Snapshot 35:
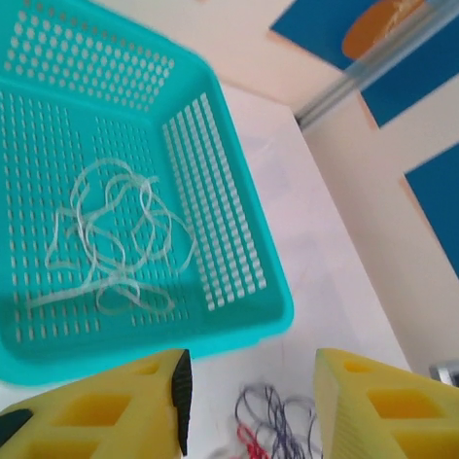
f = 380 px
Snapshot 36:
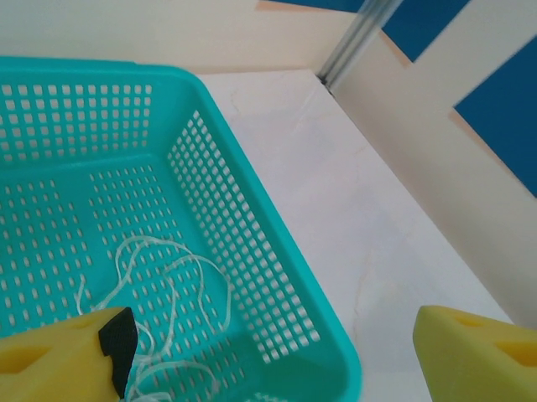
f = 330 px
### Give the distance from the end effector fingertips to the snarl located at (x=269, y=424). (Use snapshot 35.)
The snarl located at (x=269, y=424) sits 37.3cm from the gripper's fingertips.

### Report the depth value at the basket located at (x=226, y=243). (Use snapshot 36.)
The camera is separated from the basket located at (x=226, y=243) by 32.8cm.

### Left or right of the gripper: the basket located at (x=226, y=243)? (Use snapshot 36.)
To line up with the basket located at (x=226, y=243), the gripper must shift left.

